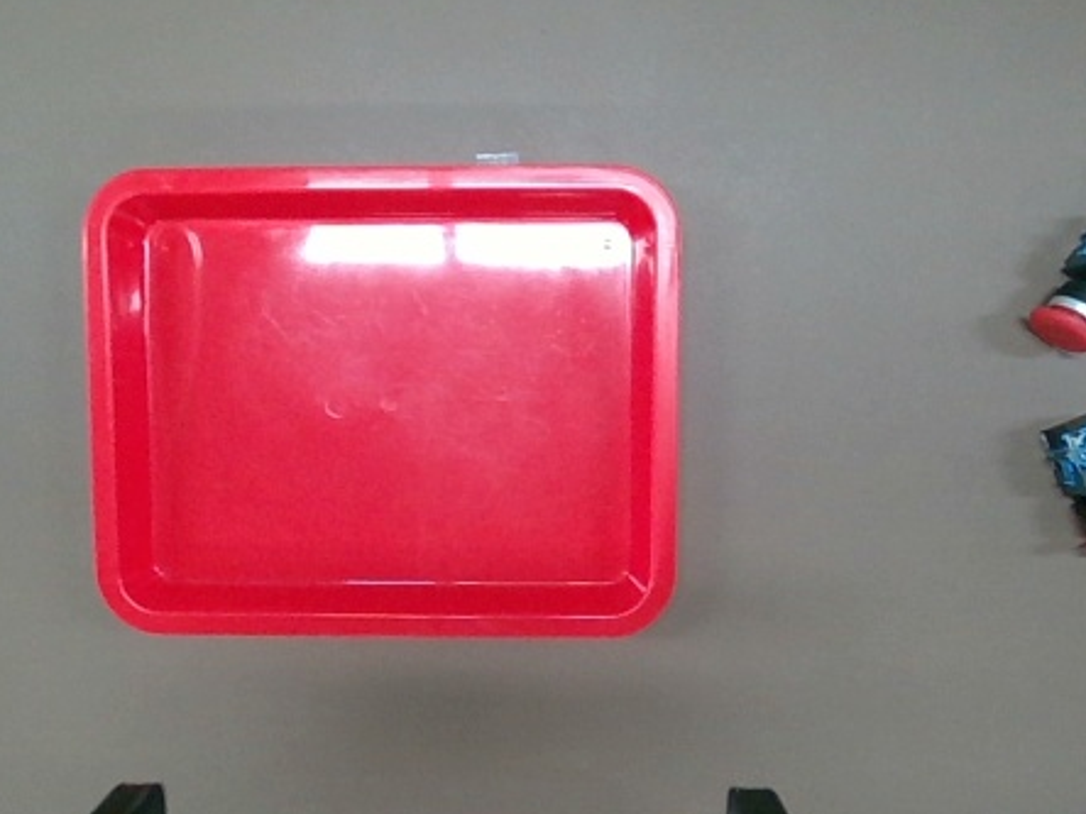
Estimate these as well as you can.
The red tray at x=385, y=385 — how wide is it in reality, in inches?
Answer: approximately 13.0 inches
